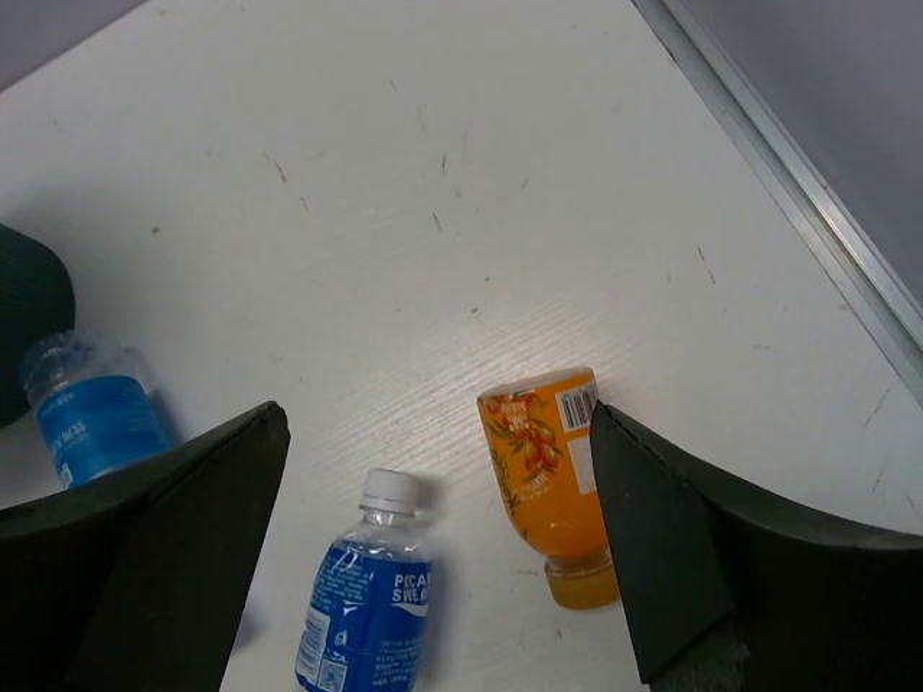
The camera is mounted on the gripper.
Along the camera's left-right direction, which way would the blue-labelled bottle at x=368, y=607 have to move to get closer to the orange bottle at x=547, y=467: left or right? right
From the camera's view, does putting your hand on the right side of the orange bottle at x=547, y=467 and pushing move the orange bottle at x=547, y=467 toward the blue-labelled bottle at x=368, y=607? yes
